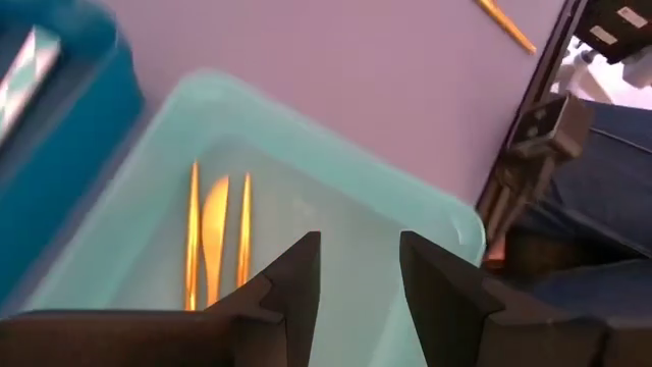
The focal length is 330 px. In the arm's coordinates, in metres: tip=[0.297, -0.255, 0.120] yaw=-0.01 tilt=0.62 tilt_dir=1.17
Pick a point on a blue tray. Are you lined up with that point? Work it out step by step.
Blue tray: at (77, 120)
Spot straight below the gripper: (295, 253)
Error right in the image ≈ -0.122 m
Error up in the image ≈ 0.064 m
Image right, in the arm's axes = (cos(yaw), sin(yaw)) = (cos(-0.01), sin(-0.01)) = (1.000, -0.010)
Image up, in the arm's axes = (-sin(yaw), cos(yaw)) = (0.010, 1.000)
Move = error right × image right + error up × image up = -0.122 × (1.000, -0.010) + 0.064 × (0.010, 1.000) = (-0.121, 0.065) m
Goal = tip + move = (0.297, -0.255) + (-0.121, 0.065) = (0.176, -0.190) m
Distance to move = √((-0.121)² + 0.065²) = 0.137 m
Lined up (within 0.02 m)? 0.137 ≥ 0.02, so no
